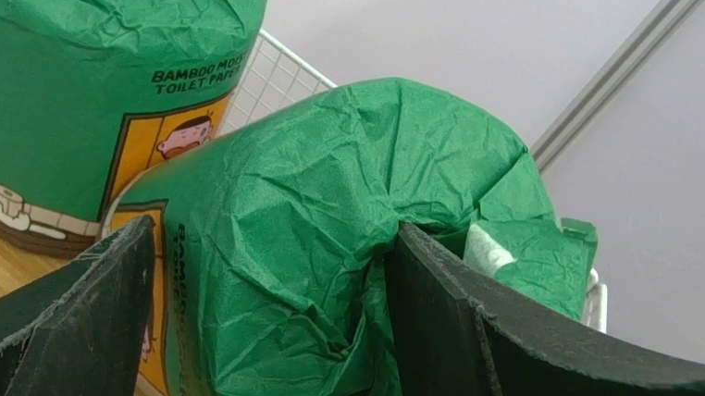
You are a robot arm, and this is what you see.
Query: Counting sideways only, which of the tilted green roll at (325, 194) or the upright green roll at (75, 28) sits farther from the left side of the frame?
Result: the tilted green roll
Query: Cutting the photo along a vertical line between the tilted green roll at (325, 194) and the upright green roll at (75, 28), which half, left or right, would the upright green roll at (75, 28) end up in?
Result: left
